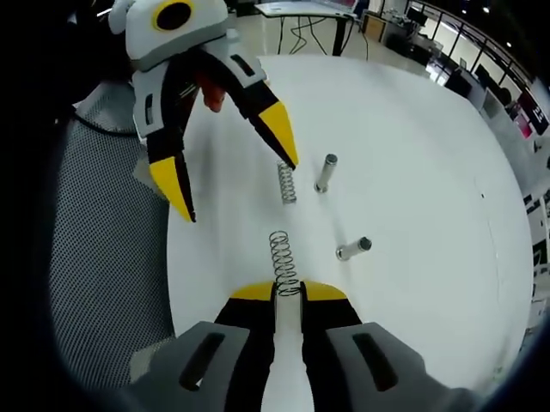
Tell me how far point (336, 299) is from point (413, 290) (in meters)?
0.164

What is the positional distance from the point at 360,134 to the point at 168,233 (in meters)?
0.312

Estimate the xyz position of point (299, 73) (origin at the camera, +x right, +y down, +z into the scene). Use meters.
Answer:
(0.041, -0.299, 0.337)

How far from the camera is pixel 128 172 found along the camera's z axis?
0.176 metres

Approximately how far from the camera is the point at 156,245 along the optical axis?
0.201 metres

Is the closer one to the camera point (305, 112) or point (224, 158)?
point (224, 158)

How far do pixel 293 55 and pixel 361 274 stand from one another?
54.7 centimetres

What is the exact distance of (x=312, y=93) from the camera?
30.1 cm

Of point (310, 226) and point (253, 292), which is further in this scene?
point (310, 226)

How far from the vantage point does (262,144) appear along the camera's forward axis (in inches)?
9.63

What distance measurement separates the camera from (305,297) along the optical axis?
9.0 centimetres

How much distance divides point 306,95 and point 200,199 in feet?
0.854

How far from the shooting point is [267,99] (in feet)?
0.378

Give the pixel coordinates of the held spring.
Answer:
[282, 253]

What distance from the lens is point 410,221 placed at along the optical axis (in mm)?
197

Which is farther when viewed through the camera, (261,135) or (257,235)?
(257,235)

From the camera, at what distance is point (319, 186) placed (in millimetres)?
208

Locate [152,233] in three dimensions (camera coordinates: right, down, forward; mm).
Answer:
(-174, 40, 199)
